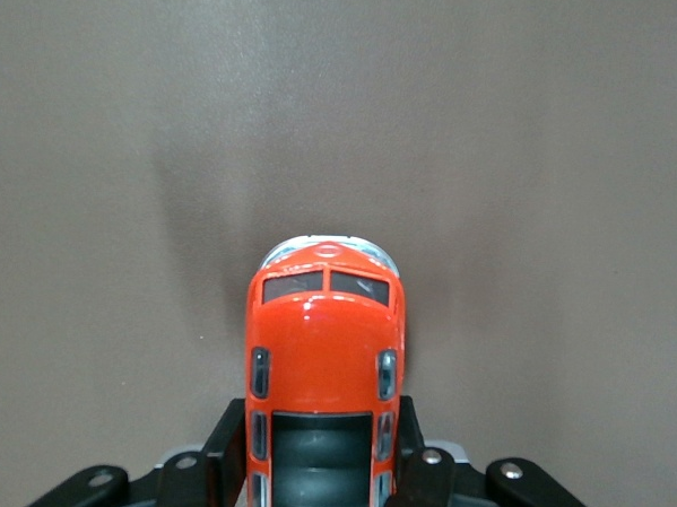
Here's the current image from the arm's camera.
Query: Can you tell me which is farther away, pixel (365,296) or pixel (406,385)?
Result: The farther one is pixel (406,385).
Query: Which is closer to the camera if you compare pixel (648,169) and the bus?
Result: Closer: the bus
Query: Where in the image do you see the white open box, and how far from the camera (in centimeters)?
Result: This image doesn't seem to have a white open box in it.
